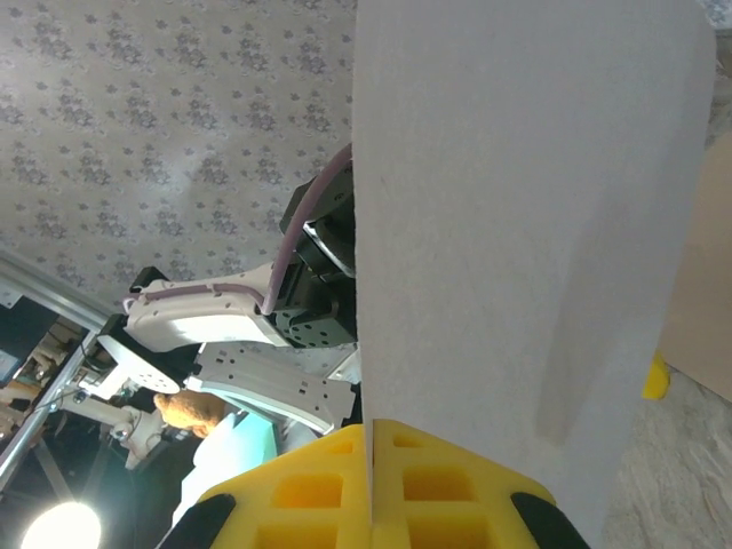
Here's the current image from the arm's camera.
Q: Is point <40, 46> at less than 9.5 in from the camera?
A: No.
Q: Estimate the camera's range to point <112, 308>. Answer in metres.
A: 0.771 m.
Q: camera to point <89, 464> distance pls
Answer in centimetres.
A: 352.3 cm.
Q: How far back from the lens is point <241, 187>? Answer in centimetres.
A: 73.1 cm.
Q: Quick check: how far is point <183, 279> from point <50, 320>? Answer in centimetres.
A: 29.3 cm.
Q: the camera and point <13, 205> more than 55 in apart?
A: No.
